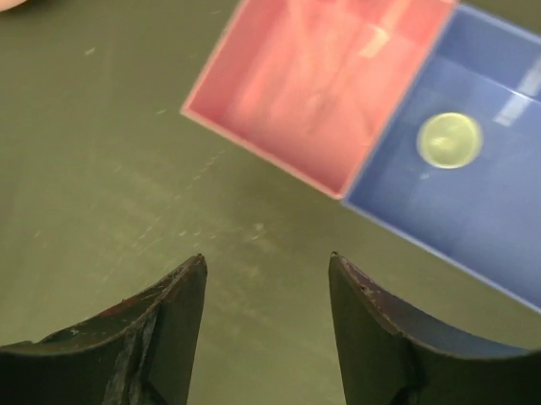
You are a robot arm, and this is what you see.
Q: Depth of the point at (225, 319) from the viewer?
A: About 37.3 cm
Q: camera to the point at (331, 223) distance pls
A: About 35.6 cm
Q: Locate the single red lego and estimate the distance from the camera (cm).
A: Not in this picture
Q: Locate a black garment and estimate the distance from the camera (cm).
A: No black garment visible
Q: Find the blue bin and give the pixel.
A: (507, 229)
